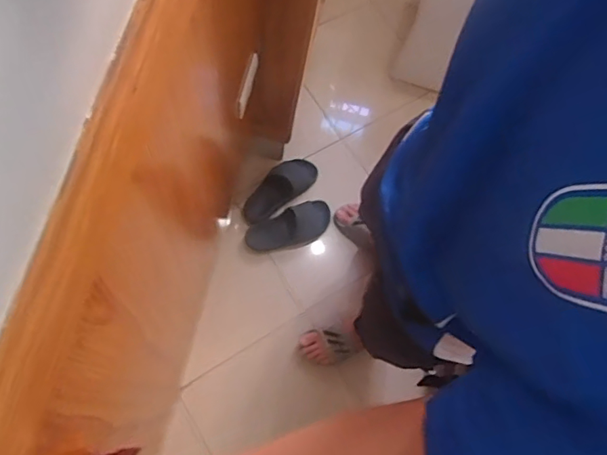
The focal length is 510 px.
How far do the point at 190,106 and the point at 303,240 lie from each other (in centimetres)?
49.2

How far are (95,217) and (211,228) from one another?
1.065 m

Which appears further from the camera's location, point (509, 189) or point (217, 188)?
point (217, 188)

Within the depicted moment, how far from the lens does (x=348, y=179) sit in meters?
1.483

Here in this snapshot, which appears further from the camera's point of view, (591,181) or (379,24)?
(379,24)

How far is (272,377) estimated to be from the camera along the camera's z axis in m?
1.364

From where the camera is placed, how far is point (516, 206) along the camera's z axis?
29.1 centimetres

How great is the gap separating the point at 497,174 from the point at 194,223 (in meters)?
1.191

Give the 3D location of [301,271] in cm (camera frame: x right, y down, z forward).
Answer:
(-0.6, 12.4, 144.2)

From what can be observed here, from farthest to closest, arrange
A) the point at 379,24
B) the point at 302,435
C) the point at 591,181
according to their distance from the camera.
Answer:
the point at 379,24, the point at 302,435, the point at 591,181

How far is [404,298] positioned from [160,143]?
1005 millimetres

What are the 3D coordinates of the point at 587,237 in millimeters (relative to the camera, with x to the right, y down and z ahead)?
(129, 5, 234)

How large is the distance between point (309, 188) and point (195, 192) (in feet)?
1.064

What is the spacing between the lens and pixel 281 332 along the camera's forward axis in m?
1.374

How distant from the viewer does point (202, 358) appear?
132.5cm

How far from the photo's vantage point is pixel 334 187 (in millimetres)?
1479

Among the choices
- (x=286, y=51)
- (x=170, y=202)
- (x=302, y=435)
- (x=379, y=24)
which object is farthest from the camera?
(x=379, y=24)

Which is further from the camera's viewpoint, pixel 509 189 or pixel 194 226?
pixel 194 226

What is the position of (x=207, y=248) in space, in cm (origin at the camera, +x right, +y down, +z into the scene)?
(-27.1, 6.0, 142.6)

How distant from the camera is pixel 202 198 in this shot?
1.440 meters

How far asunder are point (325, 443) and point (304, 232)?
1.047 metres

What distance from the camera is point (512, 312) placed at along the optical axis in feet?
0.921

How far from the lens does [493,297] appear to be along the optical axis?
0.302m
